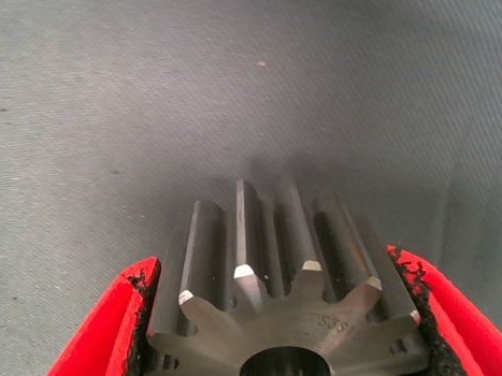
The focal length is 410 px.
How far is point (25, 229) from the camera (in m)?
0.107
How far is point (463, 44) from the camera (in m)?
0.096
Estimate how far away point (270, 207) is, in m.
0.083
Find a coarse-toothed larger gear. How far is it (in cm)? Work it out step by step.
Pixel: (284, 314)
Opposite edges: (156, 298), (410, 298)
Size in pixels = 410 - 156 = 254 px
Physical size ≈ 4.3 cm
Depth = focal length · physical size / size in pixels = 410 · 4.3 / 254 = 6.9 cm
